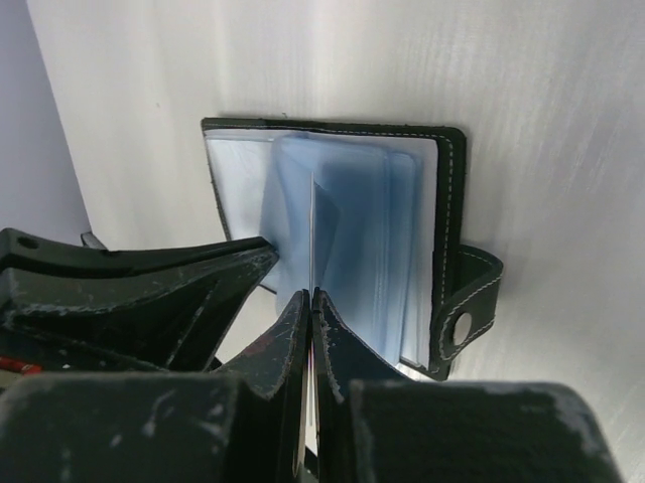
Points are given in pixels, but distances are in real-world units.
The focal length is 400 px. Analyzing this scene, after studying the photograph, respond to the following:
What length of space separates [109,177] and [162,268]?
0.966 feet

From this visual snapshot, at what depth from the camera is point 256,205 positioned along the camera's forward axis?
0.214m

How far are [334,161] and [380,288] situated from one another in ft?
0.178

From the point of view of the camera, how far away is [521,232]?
124 mm

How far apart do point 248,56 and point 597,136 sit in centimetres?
15.3

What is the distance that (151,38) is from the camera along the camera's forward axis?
254 mm

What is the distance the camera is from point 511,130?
0.116 meters

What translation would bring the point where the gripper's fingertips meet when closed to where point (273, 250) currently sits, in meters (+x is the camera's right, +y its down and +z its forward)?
(-0.023, -0.017, 0.067)

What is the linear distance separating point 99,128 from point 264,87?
0.934 ft

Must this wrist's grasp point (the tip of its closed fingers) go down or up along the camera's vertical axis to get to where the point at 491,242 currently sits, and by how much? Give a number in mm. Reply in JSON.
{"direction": "up", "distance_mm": 21}

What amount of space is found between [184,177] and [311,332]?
0.722 ft

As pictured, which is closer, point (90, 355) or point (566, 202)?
point (566, 202)

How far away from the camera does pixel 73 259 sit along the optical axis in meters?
0.167

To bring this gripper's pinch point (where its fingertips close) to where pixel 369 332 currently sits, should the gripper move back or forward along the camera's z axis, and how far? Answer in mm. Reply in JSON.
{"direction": "forward", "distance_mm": 26}

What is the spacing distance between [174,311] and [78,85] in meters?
0.337

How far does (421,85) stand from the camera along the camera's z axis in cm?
13.2

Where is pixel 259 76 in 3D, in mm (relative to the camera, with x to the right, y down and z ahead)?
(-30, -81, 190)

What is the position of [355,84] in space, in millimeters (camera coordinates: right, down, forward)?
(13, -62, 151)

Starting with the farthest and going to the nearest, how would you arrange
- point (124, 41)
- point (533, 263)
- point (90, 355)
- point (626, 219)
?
point (124, 41) > point (90, 355) > point (533, 263) > point (626, 219)

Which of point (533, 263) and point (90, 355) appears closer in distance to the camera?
point (533, 263)

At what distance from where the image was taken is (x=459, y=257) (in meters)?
0.139

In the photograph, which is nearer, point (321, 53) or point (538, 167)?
point (538, 167)

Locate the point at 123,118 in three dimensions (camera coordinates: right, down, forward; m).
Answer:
(-0.171, -0.109, 0.336)

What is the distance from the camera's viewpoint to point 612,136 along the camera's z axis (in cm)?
9.9

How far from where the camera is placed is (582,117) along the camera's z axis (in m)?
0.102

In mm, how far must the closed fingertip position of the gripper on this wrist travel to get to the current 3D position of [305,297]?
16

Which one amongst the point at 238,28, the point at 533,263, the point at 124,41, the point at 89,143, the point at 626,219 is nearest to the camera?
the point at 626,219
